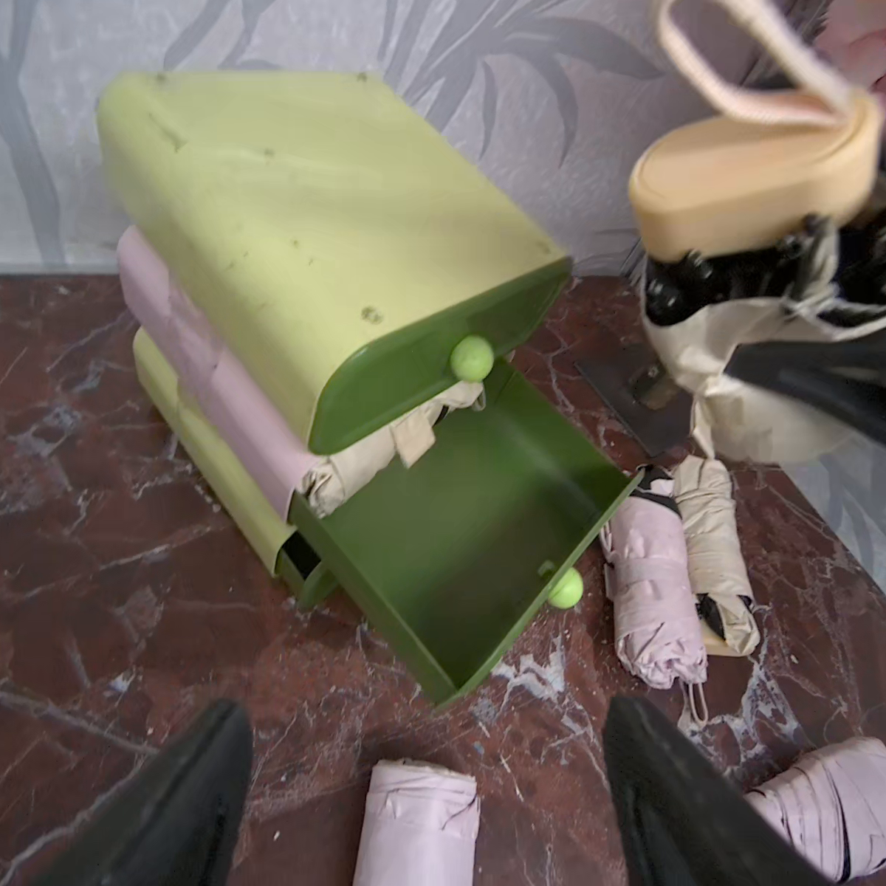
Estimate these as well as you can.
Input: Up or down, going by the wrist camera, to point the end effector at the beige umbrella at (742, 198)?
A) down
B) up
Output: B
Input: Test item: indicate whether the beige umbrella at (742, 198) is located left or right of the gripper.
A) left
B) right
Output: B
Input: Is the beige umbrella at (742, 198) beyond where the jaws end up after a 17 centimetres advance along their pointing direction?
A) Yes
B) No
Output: B
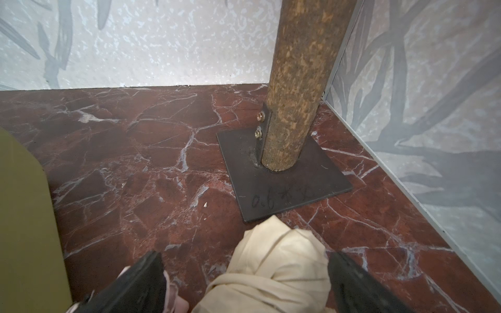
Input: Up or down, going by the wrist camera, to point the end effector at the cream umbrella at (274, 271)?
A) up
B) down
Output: B
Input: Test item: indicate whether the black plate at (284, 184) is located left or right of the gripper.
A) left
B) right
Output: B
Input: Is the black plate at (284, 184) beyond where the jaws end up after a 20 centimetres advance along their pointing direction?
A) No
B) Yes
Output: A
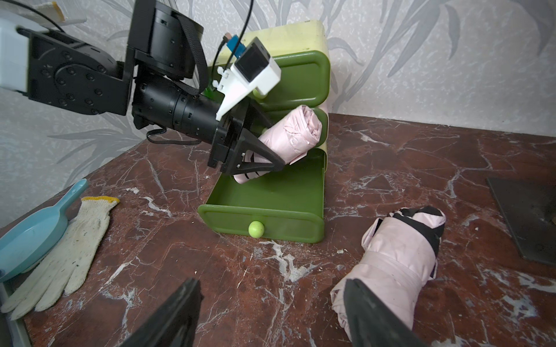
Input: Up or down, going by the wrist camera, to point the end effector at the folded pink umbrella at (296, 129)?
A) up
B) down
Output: A
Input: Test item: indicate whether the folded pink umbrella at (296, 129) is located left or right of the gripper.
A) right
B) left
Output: A
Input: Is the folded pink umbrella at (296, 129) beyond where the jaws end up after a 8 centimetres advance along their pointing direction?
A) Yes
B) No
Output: A
